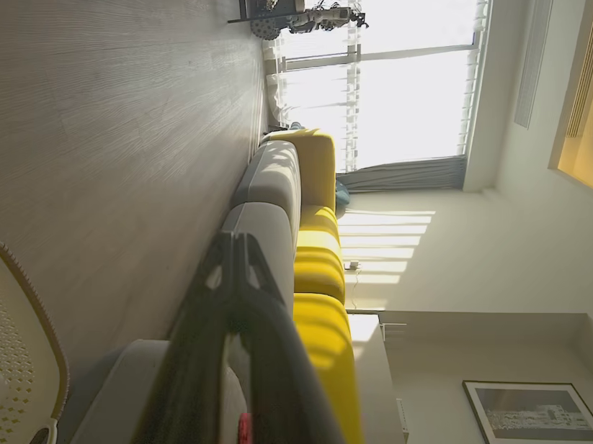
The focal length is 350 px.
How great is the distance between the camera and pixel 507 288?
285.9 centimetres

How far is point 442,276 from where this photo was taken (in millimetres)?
2965

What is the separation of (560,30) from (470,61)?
837mm

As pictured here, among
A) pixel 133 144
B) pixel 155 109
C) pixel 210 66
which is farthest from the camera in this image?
pixel 210 66

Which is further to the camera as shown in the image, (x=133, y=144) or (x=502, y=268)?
(x=502, y=268)

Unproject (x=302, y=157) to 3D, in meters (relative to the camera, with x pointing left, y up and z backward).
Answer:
(-0.051, 0.580, -3.190)

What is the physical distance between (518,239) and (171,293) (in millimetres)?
3357

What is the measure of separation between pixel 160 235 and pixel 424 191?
3.947 metres

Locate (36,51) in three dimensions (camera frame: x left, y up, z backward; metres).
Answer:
(0.483, 0.319, -0.569)

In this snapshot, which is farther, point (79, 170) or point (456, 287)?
point (456, 287)

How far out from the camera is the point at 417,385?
7.844 ft

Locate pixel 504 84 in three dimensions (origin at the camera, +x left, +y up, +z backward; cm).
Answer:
(-217.7, 145.5, -389.8)

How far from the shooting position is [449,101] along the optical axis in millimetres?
4097

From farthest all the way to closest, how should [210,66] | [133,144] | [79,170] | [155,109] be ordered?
[210,66]
[155,109]
[133,144]
[79,170]

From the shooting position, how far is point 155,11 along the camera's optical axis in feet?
3.535

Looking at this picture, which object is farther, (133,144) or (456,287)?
(456,287)

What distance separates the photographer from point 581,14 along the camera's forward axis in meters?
2.943

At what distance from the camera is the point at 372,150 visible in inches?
170.39

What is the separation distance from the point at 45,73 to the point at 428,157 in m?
4.314

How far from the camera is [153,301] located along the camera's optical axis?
1.056 m

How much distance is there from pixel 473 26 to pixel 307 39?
1.712m

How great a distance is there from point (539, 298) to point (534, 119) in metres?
1.889

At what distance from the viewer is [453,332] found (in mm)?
2680
